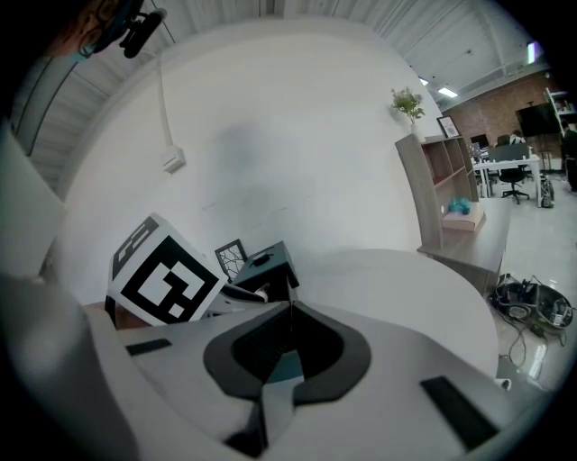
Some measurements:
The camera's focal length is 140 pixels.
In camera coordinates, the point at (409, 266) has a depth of 0.19 metres.
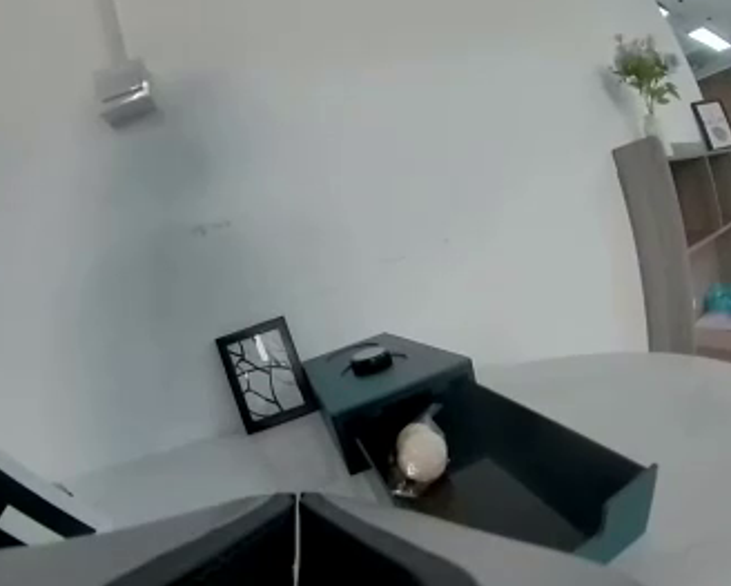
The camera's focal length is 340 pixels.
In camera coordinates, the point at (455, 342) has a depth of 0.58 metres.
